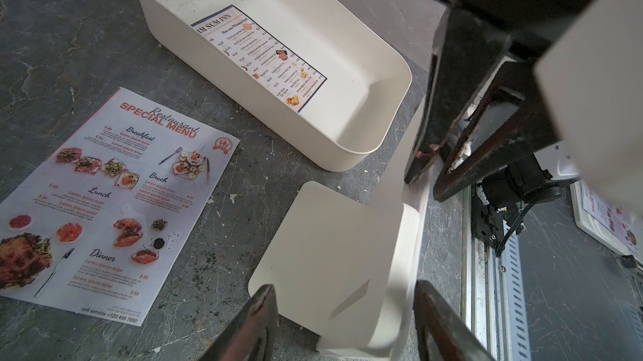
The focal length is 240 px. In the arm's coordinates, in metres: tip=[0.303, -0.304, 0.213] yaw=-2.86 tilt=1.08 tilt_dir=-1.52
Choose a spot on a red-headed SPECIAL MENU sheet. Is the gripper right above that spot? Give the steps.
Red-headed SPECIAL MENU sheet: pixel (99, 217)
Spot straight below the gripper: (269, 316)
Offset right in the picture ≈ -0.169 m
Offset up in the picture ≈ 0.072 m
Picture right, in the arm's axes = (cos(yaw), sin(yaw)) = (cos(-2.86), sin(-2.86)) = (-0.961, -0.278)
Picture up, in the arm's axes = (-sin(yaw), cos(yaw)) = (0.278, -0.961)
Move = offset right * picture right + offset up * picture up = -0.169 * (-0.961, -0.278) + 0.072 * (0.278, -0.961) = (0.182, -0.022) m
Goal = tip + move = (0.303, -0.304) + (0.182, -0.022) = (0.485, -0.326) m
Distance to move = sqrt(0.182^2 + (-0.022)^2) = 0.183 m
Lined up (within 0.02 m)? 0.183 >= 0.02, so no
